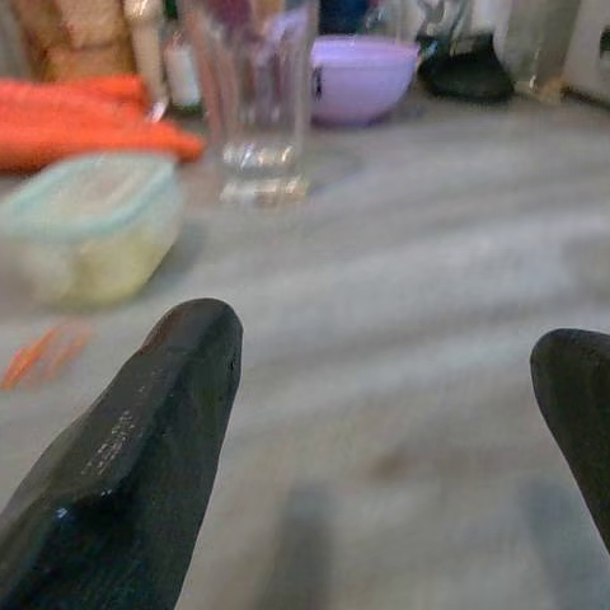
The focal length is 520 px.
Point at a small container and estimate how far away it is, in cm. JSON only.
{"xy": [92, 225], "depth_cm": 21.1}
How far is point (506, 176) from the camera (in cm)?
38.3
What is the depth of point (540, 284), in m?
0.255
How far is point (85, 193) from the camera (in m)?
0.233
